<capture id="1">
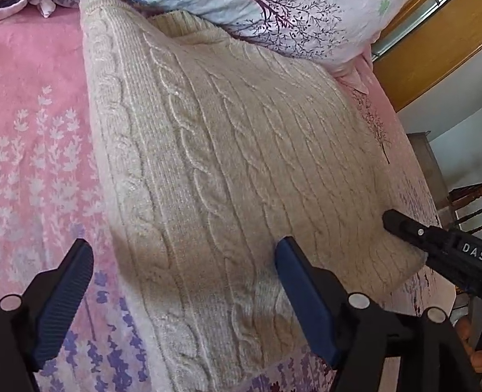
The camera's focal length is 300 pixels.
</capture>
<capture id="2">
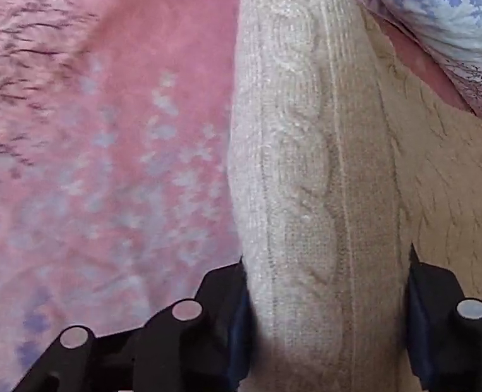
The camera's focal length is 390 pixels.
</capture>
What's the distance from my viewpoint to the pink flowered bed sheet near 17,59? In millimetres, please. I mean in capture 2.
98 mm
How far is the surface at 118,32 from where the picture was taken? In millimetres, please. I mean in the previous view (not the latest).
135 mm
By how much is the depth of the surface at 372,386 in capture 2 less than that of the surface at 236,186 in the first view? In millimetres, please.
64 mm
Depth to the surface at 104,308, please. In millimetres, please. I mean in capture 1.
120 mm
